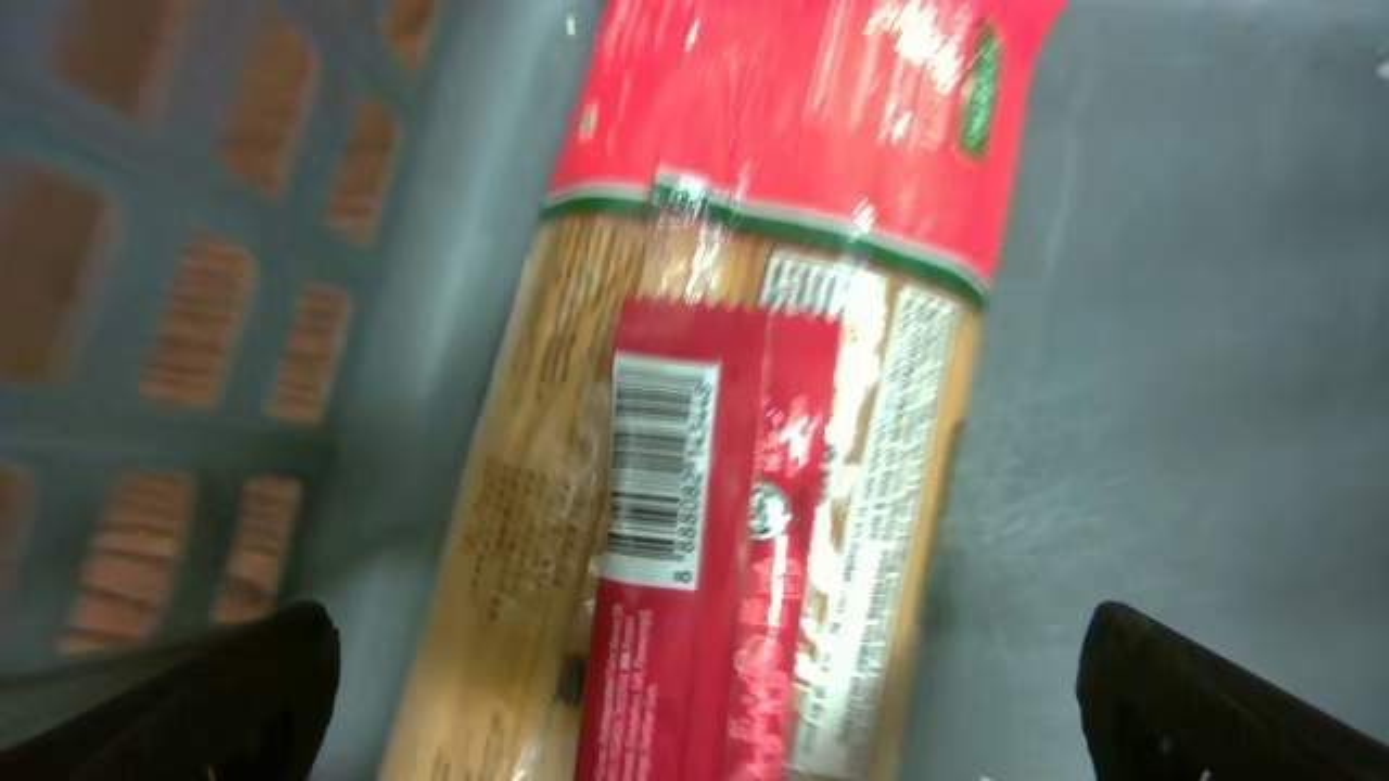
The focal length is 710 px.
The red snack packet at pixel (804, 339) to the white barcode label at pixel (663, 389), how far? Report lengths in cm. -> Roughly 2.2 cm in a straight line.
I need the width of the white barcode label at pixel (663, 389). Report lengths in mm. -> Probably around 14 mm.
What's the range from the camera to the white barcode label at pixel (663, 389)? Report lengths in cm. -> The depth is 10.6 cm.
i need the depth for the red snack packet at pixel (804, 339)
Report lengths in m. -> Somewhere near 0.106 m.
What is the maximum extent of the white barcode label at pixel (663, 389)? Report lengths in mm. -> Around 33 mm long.
